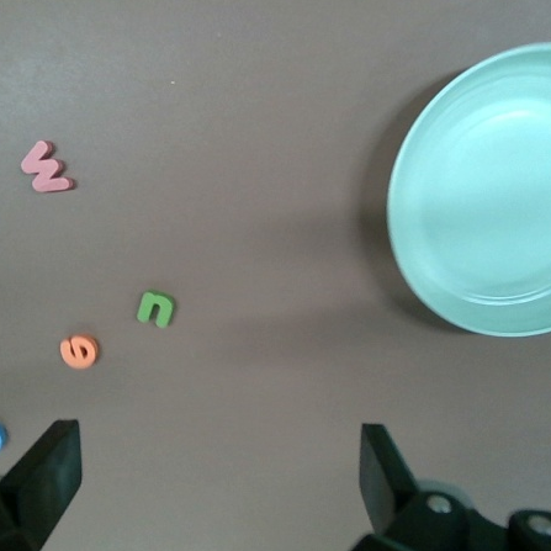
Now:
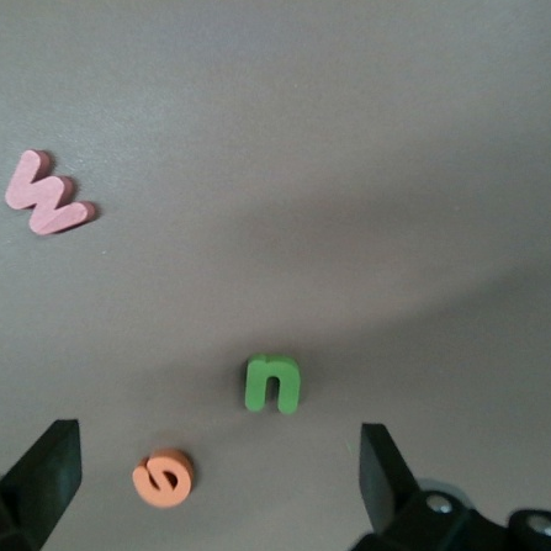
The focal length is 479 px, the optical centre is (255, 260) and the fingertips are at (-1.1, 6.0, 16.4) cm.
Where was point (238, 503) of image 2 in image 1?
[121, 375]
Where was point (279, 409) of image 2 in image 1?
[156, 324]
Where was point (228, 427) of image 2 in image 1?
[125, 328]
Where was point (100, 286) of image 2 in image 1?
[66, 229]
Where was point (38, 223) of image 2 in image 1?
[37, 184]
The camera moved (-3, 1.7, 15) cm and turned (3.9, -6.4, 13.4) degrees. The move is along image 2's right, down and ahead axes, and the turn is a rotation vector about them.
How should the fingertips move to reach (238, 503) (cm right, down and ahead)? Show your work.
In image 1: (121, 375)
Lens distortion: small
Without the rotation = (121, 375) rotated by (-3.9, 6.4, -13.4) degrees = (208, 429)
Shift in y = 429 - 503 = -74 px
Pixels from centre = 429 - 260 = 169 px
Depth = (focal length * move down - pixels from centre * move ahead) / shift = (479 * 1.7 - 169 * 15) / (-74) = (814.3 - 2535) / (-74) = -1720.7 / (-74) = 23.3 cm
Right of the camera = (x - centre x) * depth / focal length = (238 - 255) * 23.3 / 479 = -0.8 cm
Down from the camera = (y - centre y) * depth / focal length = (503 - 260) * 23.3 / 479 = 11.8 cm
Offset = (right, down, depth) - fingertips = (-0.8, 11.8, 23.3) - (-1.1, 6.0, 16.4) = (0.3, 5.8, 6.9) cm
Between the fingers? no
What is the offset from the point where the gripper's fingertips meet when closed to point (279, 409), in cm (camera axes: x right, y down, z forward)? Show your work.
In image 1: (156, 324)
Lens distortion: small
Without the rotation = (156, 324) rotated by (-3.9, 6.4, -13.4) degrees = (231, 371)
Shift in x = 231 - 279 = -48 px
Pixels from centre = 231 - 255 = -24 px
Depth = (focal length * move right - pixels from centre * move ahead) / shift = (479 * (-3) - (-24) * 15) / (-48) = (-1437 - (-360)) / (-48) = -1077 / (-48) = 22.4 cm
Right of the camera = (x - centre x) * depth / focal length = (279 - 255) * 22.4 / 479 = 1.1 cm
Down from the camera = (y - centre y) * depth / focal length = (409 - 260) * 22.4 / 479 = 7.0 cm
Offset = (right, down, depth) - fingertips = (1.1, 7.0, 22.4) - (-1.1, 6.0, 16.4) = (2.2, 1.0, 6.0) cm
Between the fingers? no
